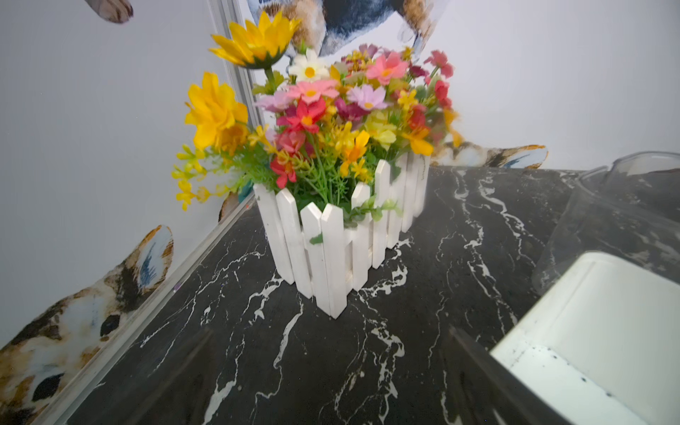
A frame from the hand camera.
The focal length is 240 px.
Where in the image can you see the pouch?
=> No pouch in view, so I can't say.
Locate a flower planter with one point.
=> x=331, y=257
